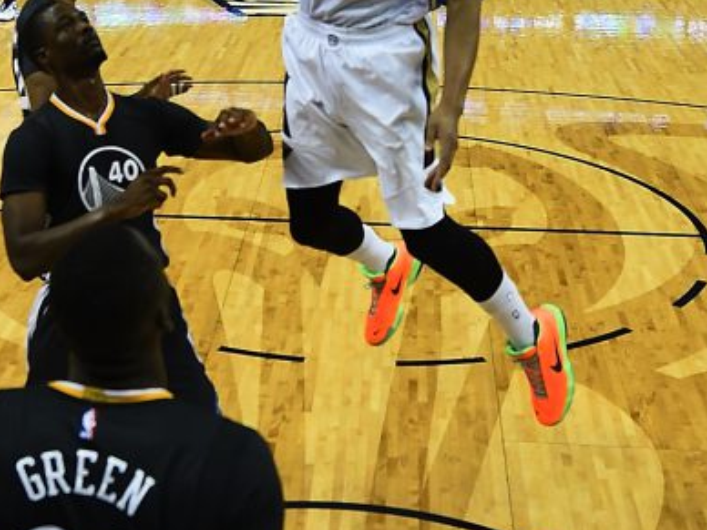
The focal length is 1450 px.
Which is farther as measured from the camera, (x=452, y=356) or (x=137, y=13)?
(x=137, y=13)

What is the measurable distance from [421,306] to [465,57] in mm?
2369

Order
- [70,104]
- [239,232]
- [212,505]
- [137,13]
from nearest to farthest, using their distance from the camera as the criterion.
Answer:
[212,505] < [70,104] < [239,232] < [137,13]

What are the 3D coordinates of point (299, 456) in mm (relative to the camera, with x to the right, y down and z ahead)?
(-172, 615, 4716)

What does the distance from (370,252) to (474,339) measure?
1157 mm

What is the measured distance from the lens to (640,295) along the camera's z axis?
597 centimetres

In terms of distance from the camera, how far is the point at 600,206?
6927 mm

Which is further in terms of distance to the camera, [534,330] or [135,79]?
[135,79]

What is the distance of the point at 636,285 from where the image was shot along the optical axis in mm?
6067

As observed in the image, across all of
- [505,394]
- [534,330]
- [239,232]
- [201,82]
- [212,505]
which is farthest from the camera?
[201,82]

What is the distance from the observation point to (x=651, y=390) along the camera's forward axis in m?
5.18

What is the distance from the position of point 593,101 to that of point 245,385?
4.13 metres

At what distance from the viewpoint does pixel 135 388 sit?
80.4 inches

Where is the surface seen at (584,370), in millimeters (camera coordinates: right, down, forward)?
(852, 389, 5337)

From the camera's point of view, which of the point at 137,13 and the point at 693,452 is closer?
the point at 693,452

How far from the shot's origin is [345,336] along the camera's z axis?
5607 millimetres

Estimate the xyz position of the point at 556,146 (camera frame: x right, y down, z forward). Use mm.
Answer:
(1104, -643, 7790)

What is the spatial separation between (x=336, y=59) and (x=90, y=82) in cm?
66

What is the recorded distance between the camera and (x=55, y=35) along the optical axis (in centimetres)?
351

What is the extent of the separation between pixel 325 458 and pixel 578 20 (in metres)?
6.72

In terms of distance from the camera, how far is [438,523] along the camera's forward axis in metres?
4.35

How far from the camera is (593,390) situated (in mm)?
5180

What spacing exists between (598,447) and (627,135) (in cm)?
351
